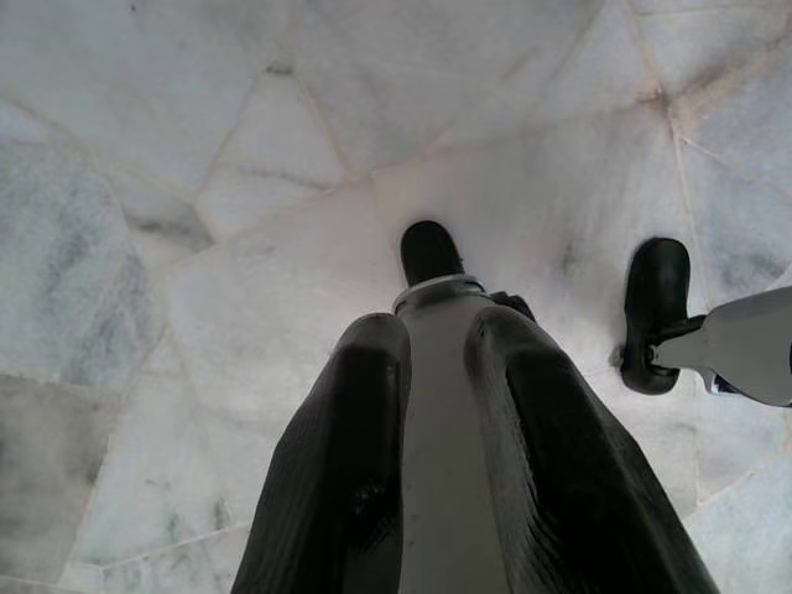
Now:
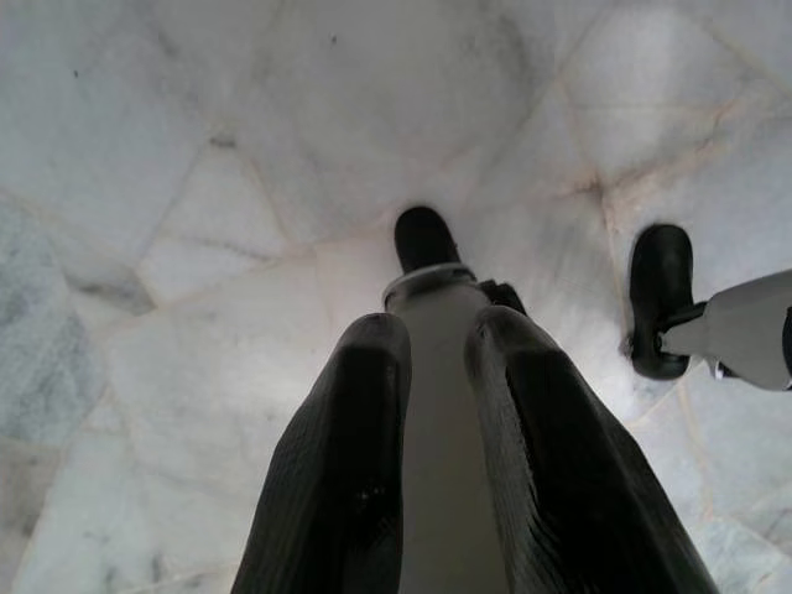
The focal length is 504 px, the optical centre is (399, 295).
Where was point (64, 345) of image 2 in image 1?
[124, 286]
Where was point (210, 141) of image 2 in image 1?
[267, 70]
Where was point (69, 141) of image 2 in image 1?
[128, 77]
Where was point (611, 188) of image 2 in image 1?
[678, 97]
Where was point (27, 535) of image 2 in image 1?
[91, 482]
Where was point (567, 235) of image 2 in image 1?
[632, 149]
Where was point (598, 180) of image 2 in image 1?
[663, 89]
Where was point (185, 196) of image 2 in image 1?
[241, 126]
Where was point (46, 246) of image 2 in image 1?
[106, 186]
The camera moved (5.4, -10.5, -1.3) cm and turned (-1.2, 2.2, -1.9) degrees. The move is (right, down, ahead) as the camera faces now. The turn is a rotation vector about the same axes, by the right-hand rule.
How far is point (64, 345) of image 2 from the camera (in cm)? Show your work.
In image 1: (124, 286)
Lens distortion: small
With the camera's turn undone = (124, 286) rotated by (1.2, -2.2, 1.9) degrees = (99, 265)
Parallax in y = 265 - 345 = -80 px
Pixels from centre = 265 - 295 = -30 px
Depth = (focal length * move down - pixels from centre * move ahead) / parallax = (504 * (-10.5) - (-30) * (-1.3)) / (-80) = (-5292 - 39) / (-80) = -5331 / (-80) = 66.6 cm
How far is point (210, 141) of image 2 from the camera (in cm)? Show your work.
In image 1: (267, 70)
Lens distortion: small
With the camera's turn undone = (267, 70) rotated by (1.2, -2.2, 1.9) degrees = (253, 50)
Parallax in y = 50 - 141 = -91 px
Pixels from centre = 50 - 295 = -245 px
Depth = (focal length * move down - pixels from centre * move ahead) / parallax = (504 * (-10.5) - (-245) * (-1.3)) / (-91) = (-5292 - 318.5) / (-91) = -5610.5 / (-91) = 61.7 cm
